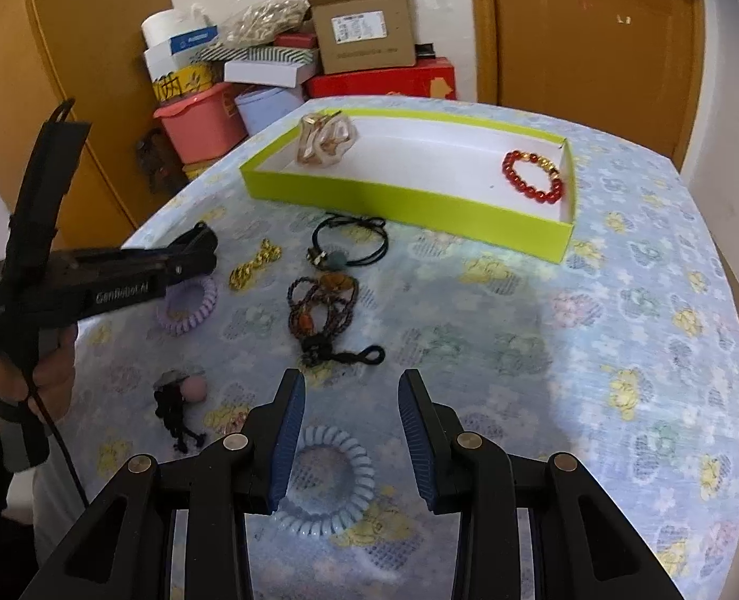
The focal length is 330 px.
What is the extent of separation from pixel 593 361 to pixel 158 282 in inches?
9.42

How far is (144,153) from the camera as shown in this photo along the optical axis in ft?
2.249

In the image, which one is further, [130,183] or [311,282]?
[130,183]

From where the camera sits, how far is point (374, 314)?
18.7 cm

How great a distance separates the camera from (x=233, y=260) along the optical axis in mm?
236

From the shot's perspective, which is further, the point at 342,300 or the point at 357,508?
the point at 342,300

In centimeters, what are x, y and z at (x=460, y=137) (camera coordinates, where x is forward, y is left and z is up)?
(29.9, -9.6, 16.6)

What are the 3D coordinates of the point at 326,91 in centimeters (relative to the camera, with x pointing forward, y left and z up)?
(74.8, 10.8, 56.2)

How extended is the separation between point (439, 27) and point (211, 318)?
99.8 cm

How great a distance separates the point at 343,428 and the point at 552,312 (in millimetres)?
133

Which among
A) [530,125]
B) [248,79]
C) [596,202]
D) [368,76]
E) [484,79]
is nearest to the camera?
[596,202]

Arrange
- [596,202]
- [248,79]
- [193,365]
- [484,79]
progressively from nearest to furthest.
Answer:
[193,365], [596,202], [248,79], [484,79]

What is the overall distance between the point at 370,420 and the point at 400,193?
0.474 ft

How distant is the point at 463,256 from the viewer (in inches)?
8.16

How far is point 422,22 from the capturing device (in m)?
0.687

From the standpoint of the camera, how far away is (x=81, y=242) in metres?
0.578

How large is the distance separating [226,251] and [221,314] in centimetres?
6.7

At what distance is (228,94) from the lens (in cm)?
73.9

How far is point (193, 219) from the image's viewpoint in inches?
11.31

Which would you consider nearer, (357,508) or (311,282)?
(357,508)

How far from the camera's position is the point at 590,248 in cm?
19.8

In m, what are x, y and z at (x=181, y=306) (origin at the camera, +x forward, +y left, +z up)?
(0.212, 0.138, -0.005)

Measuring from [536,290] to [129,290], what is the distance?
0.227m
